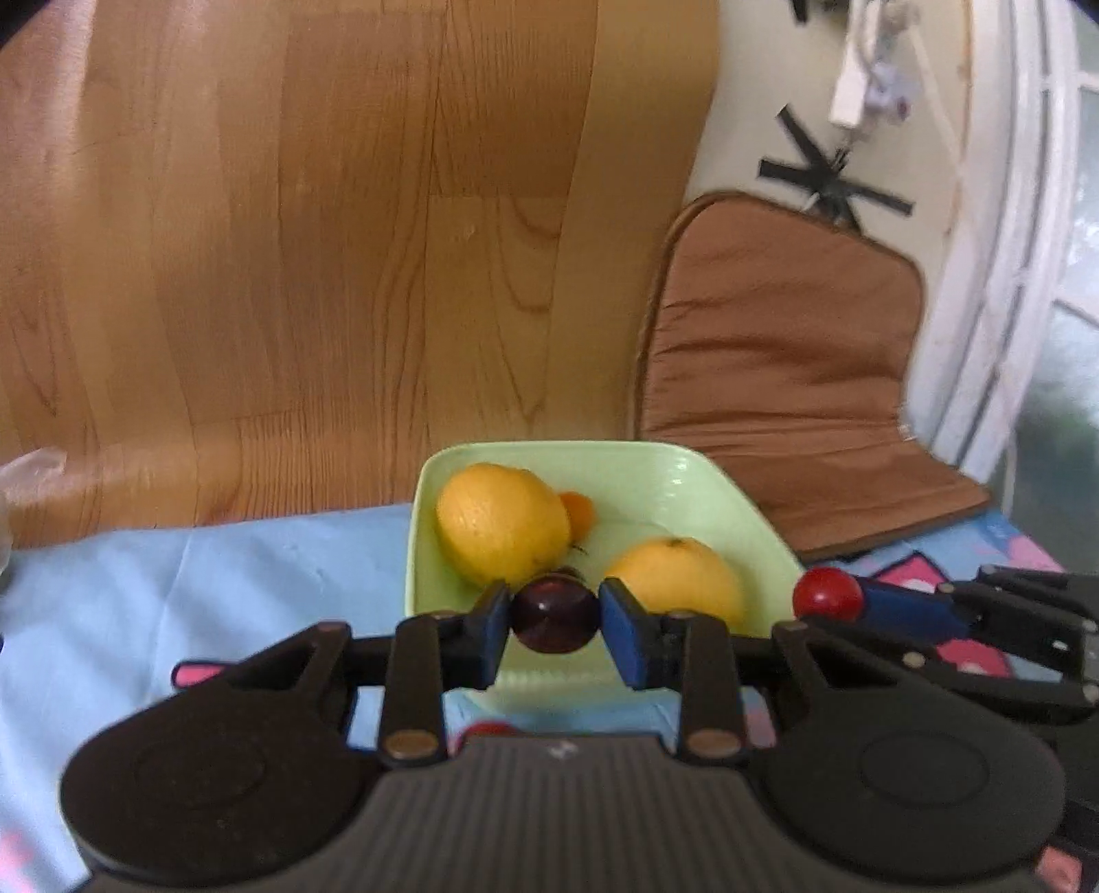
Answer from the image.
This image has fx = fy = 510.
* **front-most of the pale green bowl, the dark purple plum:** dark purple plum
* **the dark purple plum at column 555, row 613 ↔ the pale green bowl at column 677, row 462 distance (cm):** 19
